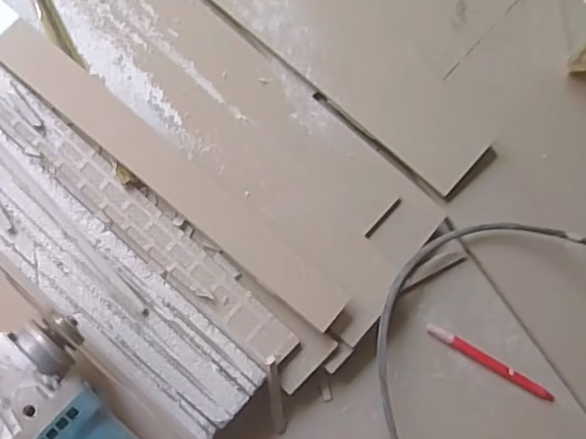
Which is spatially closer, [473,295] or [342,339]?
[342,339]

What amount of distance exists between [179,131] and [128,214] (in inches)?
3.24

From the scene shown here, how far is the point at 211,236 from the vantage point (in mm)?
467

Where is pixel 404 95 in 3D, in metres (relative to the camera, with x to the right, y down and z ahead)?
(0.098, -0.113, 0.565)

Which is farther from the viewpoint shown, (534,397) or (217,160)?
(534,397)

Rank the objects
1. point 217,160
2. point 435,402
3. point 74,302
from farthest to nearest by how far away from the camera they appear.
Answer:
1. point 435,402
2. point 217,160
3. point 74,302

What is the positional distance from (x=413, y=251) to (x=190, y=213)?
0.19m

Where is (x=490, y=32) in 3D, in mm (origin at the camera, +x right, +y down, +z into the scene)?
(183, -176, 603)

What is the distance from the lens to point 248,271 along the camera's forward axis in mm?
464

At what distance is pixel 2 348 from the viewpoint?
326mm

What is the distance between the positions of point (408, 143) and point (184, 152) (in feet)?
0.67

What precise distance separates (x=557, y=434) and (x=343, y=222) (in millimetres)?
276

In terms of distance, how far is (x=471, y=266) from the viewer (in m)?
0.56

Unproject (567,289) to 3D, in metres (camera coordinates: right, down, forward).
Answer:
(0.247, 0.066, 0.575)

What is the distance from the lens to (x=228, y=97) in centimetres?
50.1

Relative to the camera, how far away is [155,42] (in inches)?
19.41

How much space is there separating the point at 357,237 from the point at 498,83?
8.42 inches

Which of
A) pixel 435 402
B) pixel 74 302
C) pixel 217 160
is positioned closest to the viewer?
pixel 74 302

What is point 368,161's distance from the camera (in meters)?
0.53

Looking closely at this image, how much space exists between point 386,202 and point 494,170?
0.399ft

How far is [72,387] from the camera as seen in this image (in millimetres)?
330

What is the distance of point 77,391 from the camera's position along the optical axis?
0.33 m
